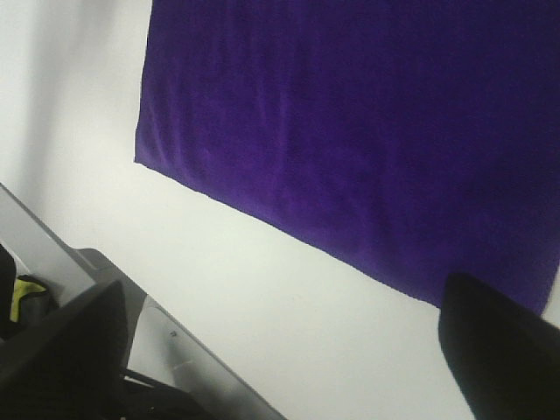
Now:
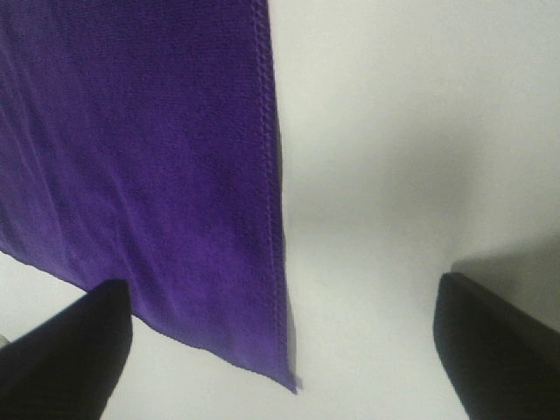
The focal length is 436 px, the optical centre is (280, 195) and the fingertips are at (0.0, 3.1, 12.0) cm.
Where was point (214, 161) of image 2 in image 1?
[522, 154]
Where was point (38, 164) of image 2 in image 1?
[280, 109]
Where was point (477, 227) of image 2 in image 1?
out of view
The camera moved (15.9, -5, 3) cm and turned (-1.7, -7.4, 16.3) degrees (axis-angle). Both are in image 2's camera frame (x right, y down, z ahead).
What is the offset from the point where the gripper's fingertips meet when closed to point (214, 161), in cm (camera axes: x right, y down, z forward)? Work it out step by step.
Match in image 1: (522, 154)
Lens distortion: small
Corrected for the turn = (522, 154) rotated by (1.7, 7.4, -16.3) degrees = (577, 56)
Shift in x = 577 - 214 = 363 px
Pixels from centre = 577 - 280 = 297 px
Depth = (focal length * move right - pixels from centre * move ahead) / shift = (436 * 15.9 - 297 * 3) / 363 = (6932.4 - 891) / 363 = 6041.4 / 363 = 16.6 cm
Right of the camera = (x - centre x) * depth / focal length = (214 - 280) * 16.6 / 436 = -2.5 cm
Down from the camera = (y - centre y) * depth / focal length = (161 - 195) * 16.6 / 436 = -1.3 cm
From the fingertips = (right, down, depth) - fingertips = (-2.5, -1.3, 16.6) - (0.0, 3.1, 12.0) = (-2.5, -4.4, 4.6) cm
Would the fingertips close on that exact spot? no
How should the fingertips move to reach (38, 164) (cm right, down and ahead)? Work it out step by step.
Match in image 1: (280, 109)
Lens distortion: small
Corrected for the turn = (280, 109) rotated by (1.7, 7.4, -16.3) degrees = (310, 91)
Shift in x = 310 - 38 = 272 px
Pixels from centre = 310 - 280 = 30 px
Depth = (focal length * move right - pixels from centre * move ahead) / shift = (436 * 15.9 - 30 * 3) / 272 = (6932.4 - 90) / 272 = 6842.4 / 272 = 25.2 cm
Right of the camera: about -13.9 cm
Down from the camera: about -1.7 cm
From the fingertips = (right, down, depth) - fingertips = (-13.9, -1.7, 25.2) - (0.0, 3.1, 12.0) = (-13.9, -4.8, 13.2) cm
Would the fingertips close on that exact spot? no
